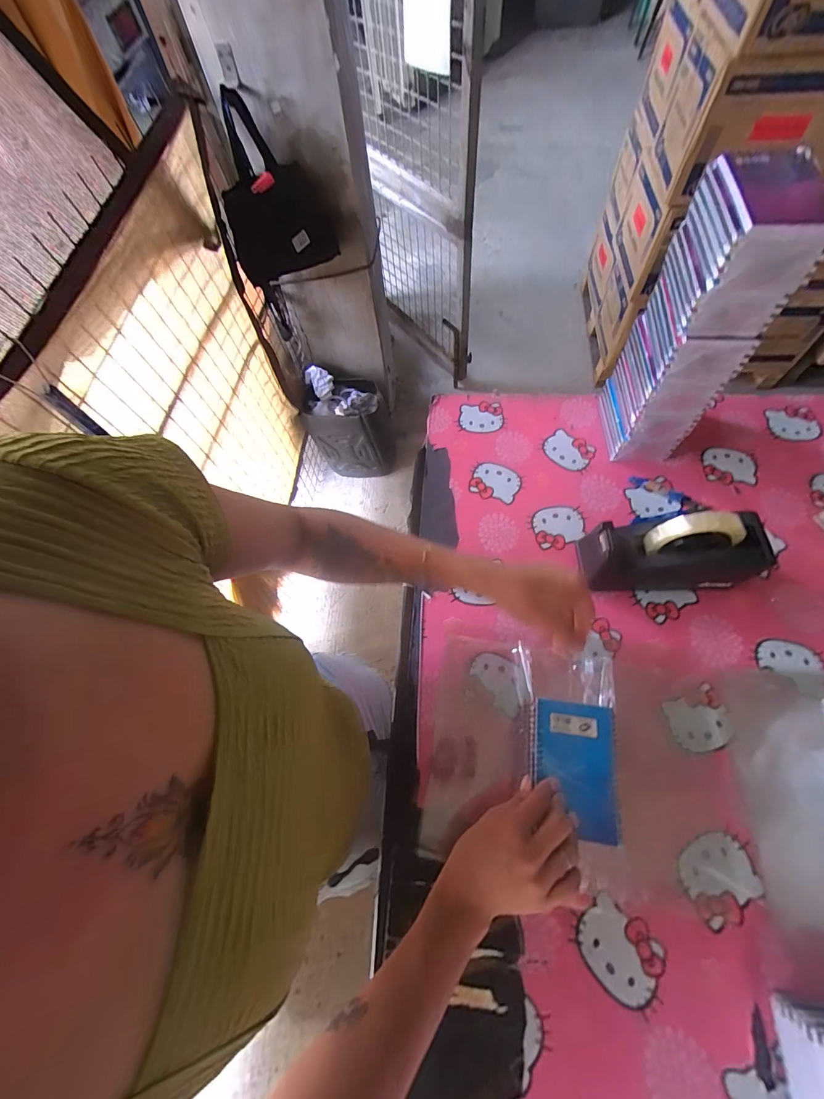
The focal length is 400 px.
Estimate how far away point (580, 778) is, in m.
0.426
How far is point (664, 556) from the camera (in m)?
0.476
